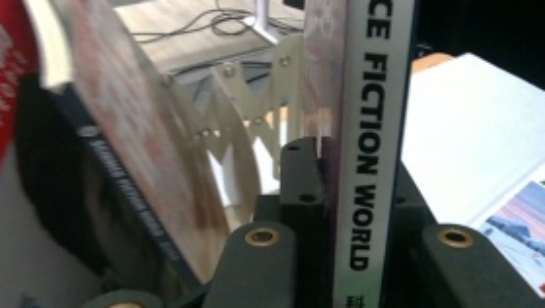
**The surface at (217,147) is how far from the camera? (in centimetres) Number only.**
36.1

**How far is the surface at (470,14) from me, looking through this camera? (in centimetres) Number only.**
154.2

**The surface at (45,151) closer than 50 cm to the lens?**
Yep.

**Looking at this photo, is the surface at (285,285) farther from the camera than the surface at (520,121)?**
Nope.

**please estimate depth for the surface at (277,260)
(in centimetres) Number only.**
7.1

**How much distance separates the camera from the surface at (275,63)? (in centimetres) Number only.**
35.3

